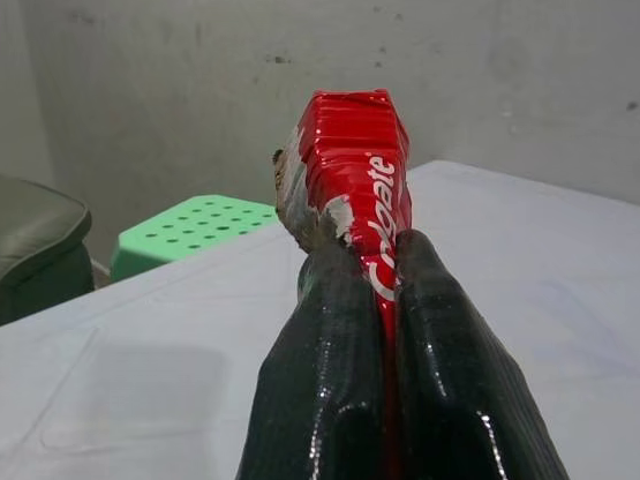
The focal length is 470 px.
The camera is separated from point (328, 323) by 66 millimetres.
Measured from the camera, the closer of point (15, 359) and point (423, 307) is point (423, 307).
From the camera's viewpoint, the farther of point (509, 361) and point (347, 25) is point (347, 25).
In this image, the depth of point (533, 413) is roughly 60 millimetres.
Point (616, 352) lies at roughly 290 millimetres from the camera.
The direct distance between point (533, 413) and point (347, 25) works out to 841 millimetres.
